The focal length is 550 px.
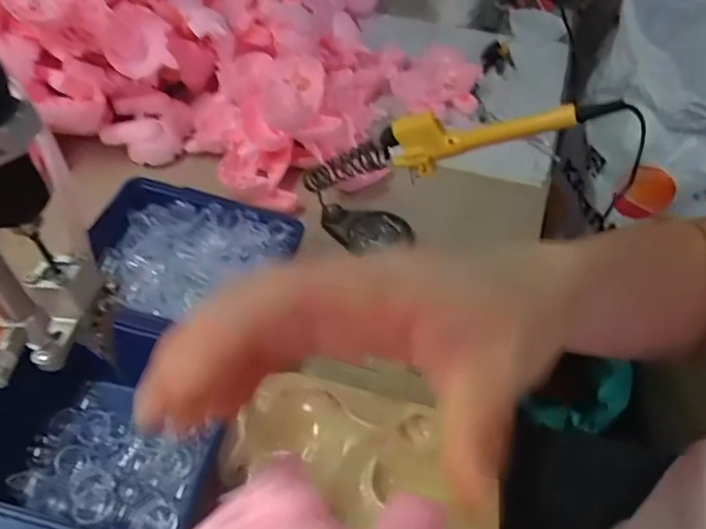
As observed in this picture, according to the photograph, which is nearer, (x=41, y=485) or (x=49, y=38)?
(x=41, y=485)

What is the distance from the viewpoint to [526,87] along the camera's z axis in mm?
829

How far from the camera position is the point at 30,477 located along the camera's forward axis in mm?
378

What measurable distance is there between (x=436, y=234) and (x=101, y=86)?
417mm

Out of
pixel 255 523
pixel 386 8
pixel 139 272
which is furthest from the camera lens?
pixel 386 8

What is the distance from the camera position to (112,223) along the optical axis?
1.536 feet

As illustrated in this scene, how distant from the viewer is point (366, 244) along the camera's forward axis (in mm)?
546

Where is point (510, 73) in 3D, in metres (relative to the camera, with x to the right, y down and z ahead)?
(0.232, -0.282, 0.813)

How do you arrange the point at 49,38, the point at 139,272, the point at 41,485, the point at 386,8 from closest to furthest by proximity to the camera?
the point at 41,485, the point at 139,272, the point at 49,38, the point at 386,8

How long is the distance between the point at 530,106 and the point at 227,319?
0.83 m

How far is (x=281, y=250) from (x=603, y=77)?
601 mm

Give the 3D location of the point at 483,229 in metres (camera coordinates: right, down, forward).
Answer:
(0.153, -0.041, 0.650)

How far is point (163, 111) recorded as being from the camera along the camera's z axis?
672mm

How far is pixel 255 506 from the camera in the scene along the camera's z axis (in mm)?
159

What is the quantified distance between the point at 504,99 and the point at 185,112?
1.503 ft

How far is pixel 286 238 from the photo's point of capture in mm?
481

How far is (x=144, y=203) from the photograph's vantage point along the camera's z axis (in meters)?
0.49

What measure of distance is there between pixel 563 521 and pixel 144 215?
1.500 ft

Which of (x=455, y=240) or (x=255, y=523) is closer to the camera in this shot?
(x=255, y=523)

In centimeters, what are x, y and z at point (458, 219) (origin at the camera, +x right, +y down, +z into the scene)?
(12.4, -5.3, 65.0)

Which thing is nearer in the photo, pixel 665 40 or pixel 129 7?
pixel 129 7

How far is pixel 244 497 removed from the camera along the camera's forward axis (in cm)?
16.1

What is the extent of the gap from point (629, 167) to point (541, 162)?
197 mm
